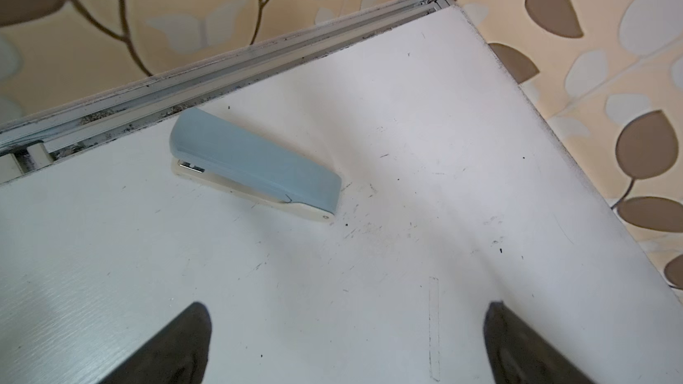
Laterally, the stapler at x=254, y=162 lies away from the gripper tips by 74 millimetres left.
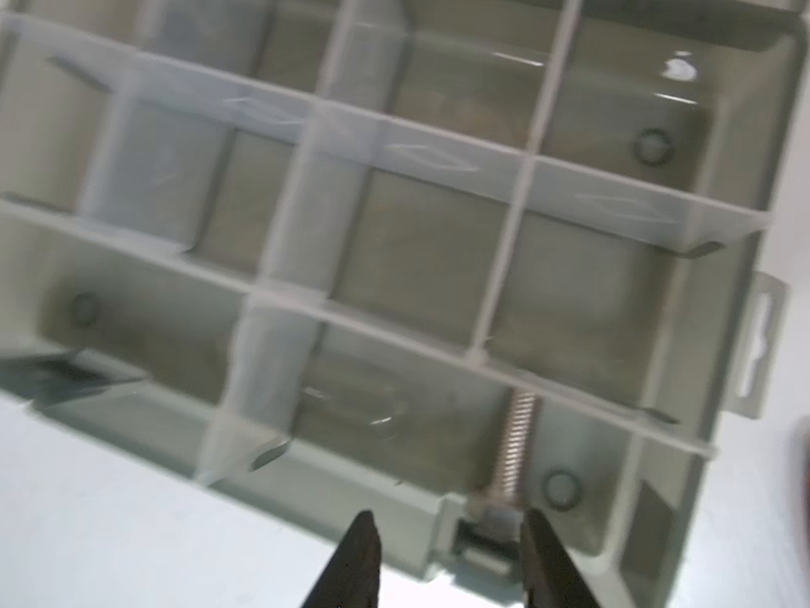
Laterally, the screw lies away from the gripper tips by 27 millimetres right.
